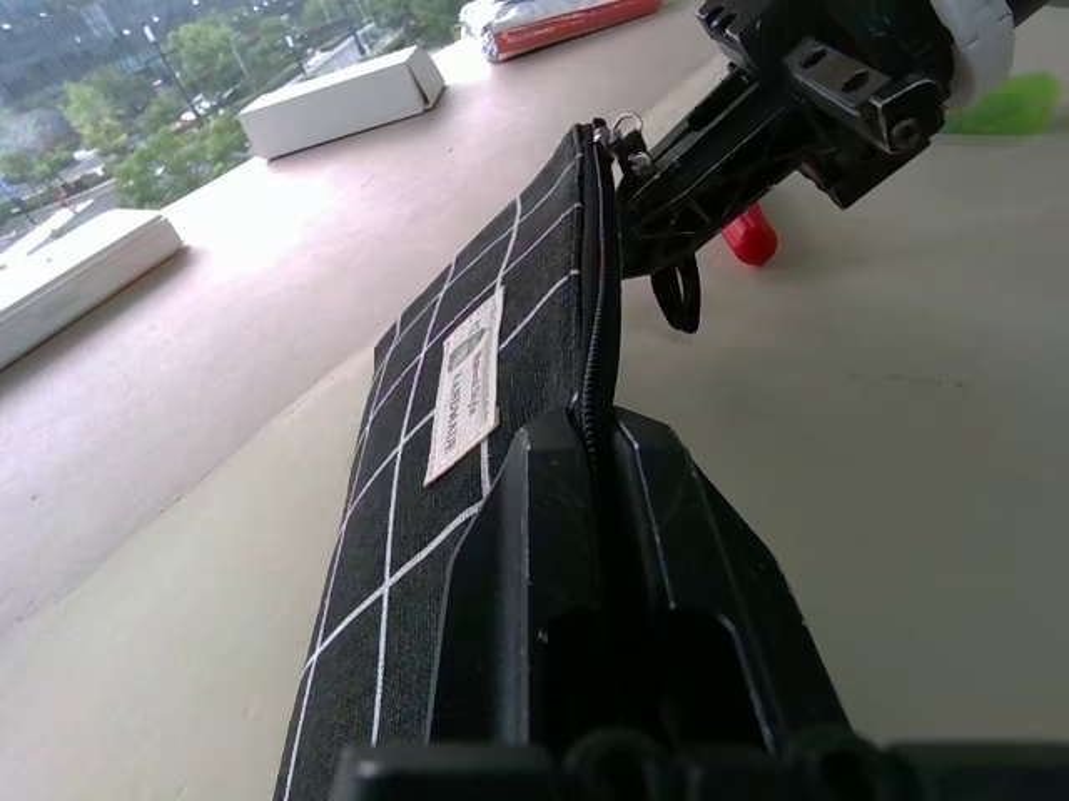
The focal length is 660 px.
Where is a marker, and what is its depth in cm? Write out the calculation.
Location: (750, 237)
Edges: (734, 255), (769, 224)
Apparent size = sqrt((769 - 734)**2 + (255 - 224)**2) = 47 px
True size ~ 1.5 cm
Distance = focal length * true size / apparent size = 660 * 1.5 / 47 = 21.1 cm
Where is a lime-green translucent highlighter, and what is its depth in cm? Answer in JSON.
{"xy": [1011, 110], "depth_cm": 24.3}
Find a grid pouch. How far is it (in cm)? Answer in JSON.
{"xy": [483, 359], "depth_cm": 15.5}
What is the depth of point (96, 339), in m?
0.349
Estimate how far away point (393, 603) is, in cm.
12.8
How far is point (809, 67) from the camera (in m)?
0.147
